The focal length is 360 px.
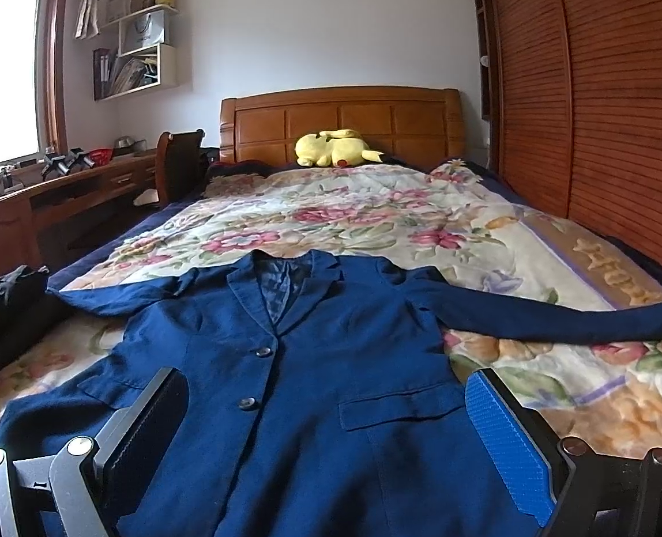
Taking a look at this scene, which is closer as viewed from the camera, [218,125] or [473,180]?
[473,180]

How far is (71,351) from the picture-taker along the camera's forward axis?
43.7 cm

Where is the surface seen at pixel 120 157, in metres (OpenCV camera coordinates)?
(-1.321, -0.707, 1.890)

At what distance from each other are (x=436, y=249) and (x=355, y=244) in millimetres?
181

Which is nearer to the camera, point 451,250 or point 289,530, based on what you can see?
point 289,530

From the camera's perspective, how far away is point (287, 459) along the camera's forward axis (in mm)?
266

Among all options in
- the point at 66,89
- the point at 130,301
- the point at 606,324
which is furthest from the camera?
the point at 66,89

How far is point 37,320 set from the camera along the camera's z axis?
45.8 centimetres

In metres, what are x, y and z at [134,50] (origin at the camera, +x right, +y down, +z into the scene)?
(-1.169, -1.309, 1.602)

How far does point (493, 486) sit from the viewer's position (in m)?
0.22

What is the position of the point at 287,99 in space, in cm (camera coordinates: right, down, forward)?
(-24.2, -95.3, 184.2)

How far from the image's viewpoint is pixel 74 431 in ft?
0.87

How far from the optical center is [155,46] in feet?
5.25

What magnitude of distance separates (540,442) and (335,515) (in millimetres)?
200

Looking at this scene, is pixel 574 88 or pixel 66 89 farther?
pixel 66 89

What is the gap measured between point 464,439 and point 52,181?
1.62 metres

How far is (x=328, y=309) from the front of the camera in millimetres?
539

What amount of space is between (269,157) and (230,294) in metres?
1.47

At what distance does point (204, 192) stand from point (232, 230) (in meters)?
0.70

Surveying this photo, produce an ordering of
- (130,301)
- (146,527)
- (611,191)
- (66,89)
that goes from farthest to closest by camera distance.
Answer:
(66,89)
(611,191)
(130,301)
(146,527)

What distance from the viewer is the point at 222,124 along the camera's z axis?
1891 mm

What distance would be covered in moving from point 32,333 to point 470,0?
2.43 metres

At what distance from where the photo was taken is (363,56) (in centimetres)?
177.2
